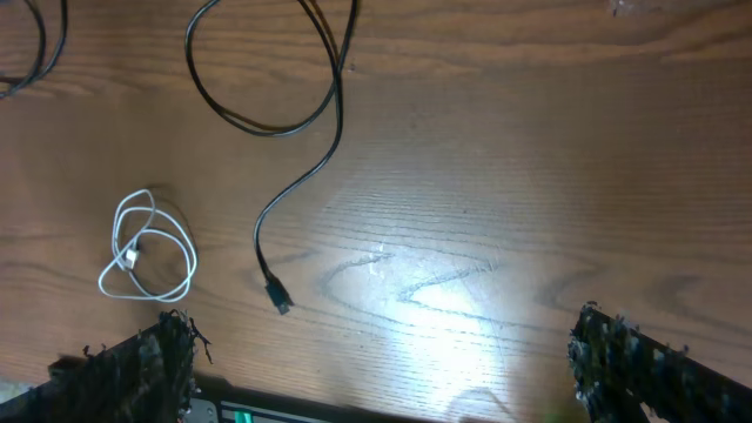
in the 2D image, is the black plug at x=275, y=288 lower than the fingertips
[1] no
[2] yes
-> 1
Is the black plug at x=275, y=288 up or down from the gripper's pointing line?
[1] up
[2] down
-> 2
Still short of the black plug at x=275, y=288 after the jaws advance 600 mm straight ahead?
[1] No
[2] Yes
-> 1
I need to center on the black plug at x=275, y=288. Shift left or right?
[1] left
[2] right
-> 1
